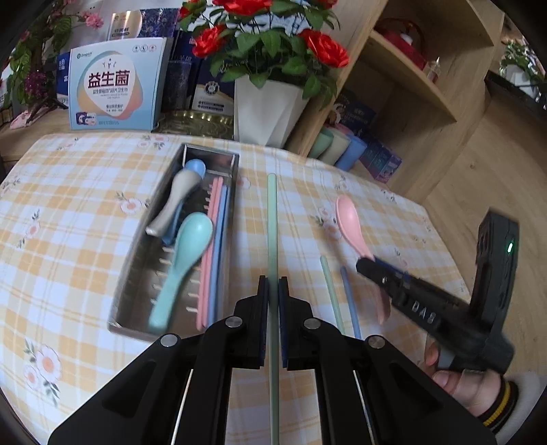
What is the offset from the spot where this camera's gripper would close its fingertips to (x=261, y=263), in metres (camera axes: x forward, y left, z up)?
(0.122, 0.013, -0.008)

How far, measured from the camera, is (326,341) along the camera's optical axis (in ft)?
0.218

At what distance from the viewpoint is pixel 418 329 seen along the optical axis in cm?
25.8

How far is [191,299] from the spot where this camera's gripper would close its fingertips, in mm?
107

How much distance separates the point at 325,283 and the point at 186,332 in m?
0.180

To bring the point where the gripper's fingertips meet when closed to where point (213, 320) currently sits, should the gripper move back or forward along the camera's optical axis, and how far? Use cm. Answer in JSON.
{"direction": "forward", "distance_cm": 5.1}

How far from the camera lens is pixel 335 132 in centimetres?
50.1

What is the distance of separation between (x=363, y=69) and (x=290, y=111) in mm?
506

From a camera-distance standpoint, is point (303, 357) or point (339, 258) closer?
point (303, 357)

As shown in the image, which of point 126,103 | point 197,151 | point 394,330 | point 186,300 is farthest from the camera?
point 126,103

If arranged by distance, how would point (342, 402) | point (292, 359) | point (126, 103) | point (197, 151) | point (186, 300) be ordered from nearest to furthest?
point (342, 402) → point (292, 359) → point (186, 300) → point (197, 151) → point (126, 103)

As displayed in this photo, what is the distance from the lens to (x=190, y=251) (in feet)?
0.699

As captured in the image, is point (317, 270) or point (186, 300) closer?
point (186, 300)

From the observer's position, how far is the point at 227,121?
0.553 metres

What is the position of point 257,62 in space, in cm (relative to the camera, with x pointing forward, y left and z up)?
(28.6, 2.5, 29.1)

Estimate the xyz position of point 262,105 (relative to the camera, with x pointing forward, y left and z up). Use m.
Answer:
(0.357, 0.019, 0.236)

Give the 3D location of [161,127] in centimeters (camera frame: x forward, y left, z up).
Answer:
(43.2, 27.9, 25.2)

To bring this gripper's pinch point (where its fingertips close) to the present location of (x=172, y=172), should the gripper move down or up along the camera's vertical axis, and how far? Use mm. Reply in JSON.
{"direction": "up", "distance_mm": 109}

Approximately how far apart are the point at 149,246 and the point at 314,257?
0.214m

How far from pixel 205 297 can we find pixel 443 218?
2.516 ft

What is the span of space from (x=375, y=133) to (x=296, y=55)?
24.97 inches

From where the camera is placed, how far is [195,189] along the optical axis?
0.901 feet

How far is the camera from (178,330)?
0.543 feet

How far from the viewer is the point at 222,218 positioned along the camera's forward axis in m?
0.267

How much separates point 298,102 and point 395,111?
544mm

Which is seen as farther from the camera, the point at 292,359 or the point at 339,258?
the point at 339,258

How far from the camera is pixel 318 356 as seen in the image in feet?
0.209
